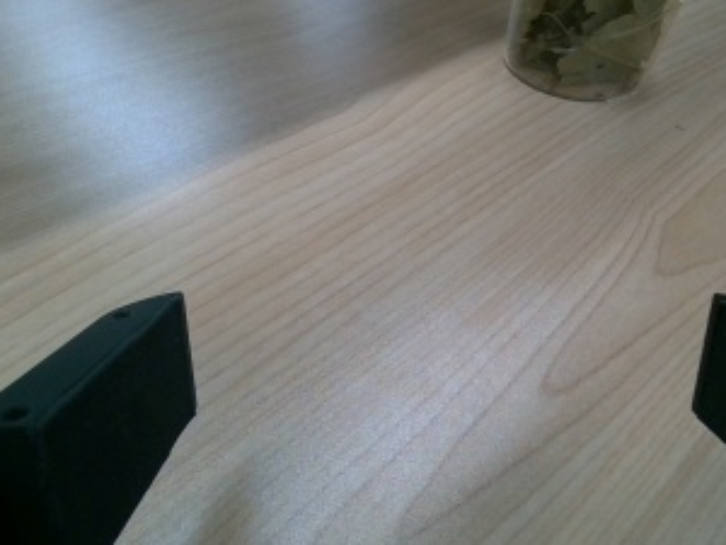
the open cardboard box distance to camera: not found
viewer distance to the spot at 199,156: 8.6 inches
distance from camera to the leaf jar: 9.3 inches
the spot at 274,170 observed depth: 8.4 inches
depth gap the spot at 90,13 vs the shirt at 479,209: no shirt in this image
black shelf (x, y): black shelf not found
